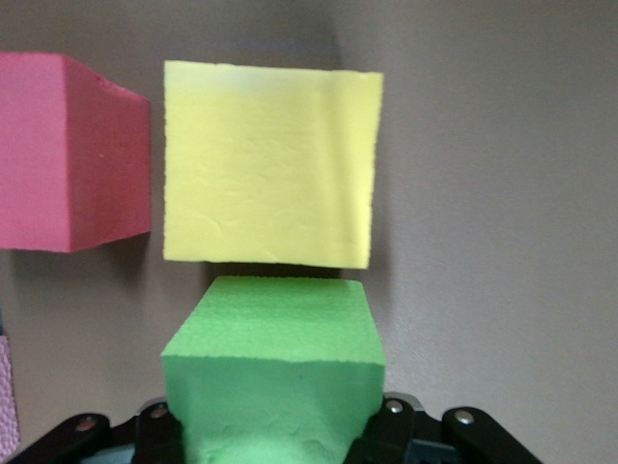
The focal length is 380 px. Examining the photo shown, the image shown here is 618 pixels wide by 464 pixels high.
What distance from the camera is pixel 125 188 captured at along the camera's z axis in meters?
0.145

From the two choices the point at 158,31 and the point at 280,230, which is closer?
the point at 280,230

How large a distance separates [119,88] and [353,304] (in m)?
0.118

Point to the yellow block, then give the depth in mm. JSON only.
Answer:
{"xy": [268, 164], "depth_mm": 108}

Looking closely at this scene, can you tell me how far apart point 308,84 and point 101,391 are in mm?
177

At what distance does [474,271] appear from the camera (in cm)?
17.4

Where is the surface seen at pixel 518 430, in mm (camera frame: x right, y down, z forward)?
(103, 98, 185)

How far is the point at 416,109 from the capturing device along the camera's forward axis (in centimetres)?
16.4

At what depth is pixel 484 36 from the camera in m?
0.159

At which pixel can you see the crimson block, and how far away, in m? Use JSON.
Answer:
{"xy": [68, 149], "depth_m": 0.109}

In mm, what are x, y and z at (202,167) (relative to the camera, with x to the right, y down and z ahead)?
(-31, -19, 107)

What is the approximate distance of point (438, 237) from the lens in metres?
0.172

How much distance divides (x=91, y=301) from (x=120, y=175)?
73mm

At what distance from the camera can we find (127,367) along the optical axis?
7.17 inches

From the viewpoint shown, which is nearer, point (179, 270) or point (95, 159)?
point (95, 159)

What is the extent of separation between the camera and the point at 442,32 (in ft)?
0.523

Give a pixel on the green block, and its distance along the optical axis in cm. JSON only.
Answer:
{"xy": [275, 371], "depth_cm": 9.6}

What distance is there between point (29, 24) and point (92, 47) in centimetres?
2.8

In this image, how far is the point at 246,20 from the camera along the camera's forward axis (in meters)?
0.160

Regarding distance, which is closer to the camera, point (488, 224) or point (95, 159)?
point (95, 159)
